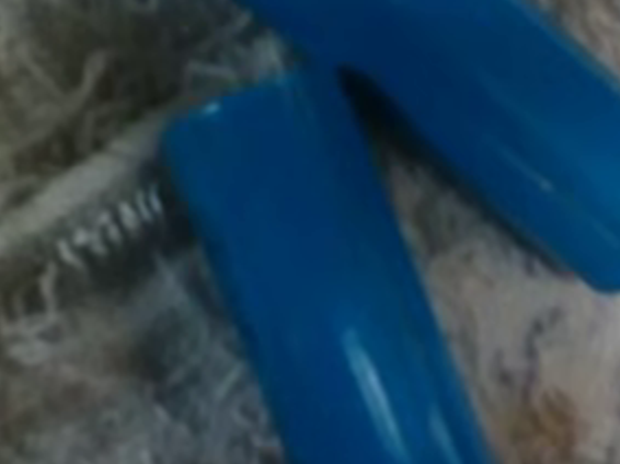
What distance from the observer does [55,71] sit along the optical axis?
0.130 m

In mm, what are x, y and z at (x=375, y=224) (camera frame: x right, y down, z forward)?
(6, -1, 122)

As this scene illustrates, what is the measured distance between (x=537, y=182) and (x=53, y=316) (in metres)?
0.048

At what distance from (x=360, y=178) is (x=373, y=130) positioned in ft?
0.052

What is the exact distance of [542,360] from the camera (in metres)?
0.141

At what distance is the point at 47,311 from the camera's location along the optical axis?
126 mm

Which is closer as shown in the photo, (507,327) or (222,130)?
(222,130)

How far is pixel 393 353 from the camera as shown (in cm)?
12.0

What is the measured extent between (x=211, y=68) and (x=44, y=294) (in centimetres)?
2.8

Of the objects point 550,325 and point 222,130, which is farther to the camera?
point 550,325

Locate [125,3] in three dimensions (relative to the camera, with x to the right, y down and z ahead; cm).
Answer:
(-1.9, -2.3, 13.3)

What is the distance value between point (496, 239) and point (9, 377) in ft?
0.169

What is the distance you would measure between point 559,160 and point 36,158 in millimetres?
50

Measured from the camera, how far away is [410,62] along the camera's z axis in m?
0.125

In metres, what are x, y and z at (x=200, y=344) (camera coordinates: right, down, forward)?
(-0.011, 0.011, 0.131)

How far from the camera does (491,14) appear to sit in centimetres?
12.7

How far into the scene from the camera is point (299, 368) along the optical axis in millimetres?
119

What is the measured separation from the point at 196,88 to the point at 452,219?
0.099 feet

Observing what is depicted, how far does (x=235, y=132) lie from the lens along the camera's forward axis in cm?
11.9

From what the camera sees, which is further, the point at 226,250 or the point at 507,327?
the point at 507,327

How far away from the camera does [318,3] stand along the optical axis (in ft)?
0.406
